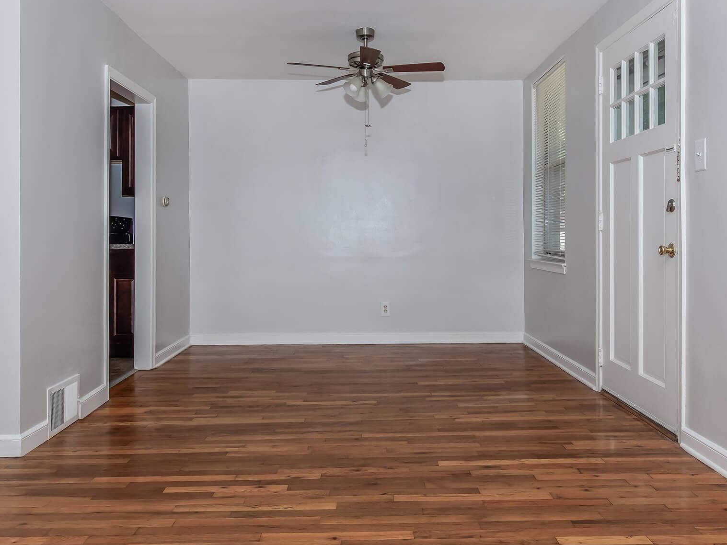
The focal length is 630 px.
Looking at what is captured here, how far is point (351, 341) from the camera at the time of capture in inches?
239

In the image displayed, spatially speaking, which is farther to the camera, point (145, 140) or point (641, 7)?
point (145, 140)

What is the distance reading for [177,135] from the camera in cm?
552

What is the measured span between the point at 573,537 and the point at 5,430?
2588 mm

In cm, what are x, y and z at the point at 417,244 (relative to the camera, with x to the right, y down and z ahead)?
(51, -28, 603)

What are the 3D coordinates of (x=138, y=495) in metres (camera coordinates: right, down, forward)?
(-0.91, 0.90, 2.62)

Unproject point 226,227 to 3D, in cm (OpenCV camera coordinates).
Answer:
(-131, -44, 599)

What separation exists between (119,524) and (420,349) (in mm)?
3736

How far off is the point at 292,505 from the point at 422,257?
3787 millimetres

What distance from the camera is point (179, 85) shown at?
220 inches

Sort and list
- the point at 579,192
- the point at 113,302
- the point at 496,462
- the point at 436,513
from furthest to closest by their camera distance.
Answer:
the point at 113,302, the point at 579,192, the point at 496,462, the point at 436,513

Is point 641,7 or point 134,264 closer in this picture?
point 641,7

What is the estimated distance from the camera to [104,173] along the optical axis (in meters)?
3.98

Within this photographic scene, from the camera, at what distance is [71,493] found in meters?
2.64

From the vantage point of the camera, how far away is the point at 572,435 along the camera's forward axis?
3326mm

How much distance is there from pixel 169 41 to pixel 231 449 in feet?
10.4

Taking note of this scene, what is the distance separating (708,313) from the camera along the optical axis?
2846 millimetres

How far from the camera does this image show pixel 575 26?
4.42 m

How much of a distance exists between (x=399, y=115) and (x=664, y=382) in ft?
11.7

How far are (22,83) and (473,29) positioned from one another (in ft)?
9.76

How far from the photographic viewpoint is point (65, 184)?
3.45 metres

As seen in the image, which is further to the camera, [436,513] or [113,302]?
[113,302]

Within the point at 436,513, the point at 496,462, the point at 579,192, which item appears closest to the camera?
the point at 436,513
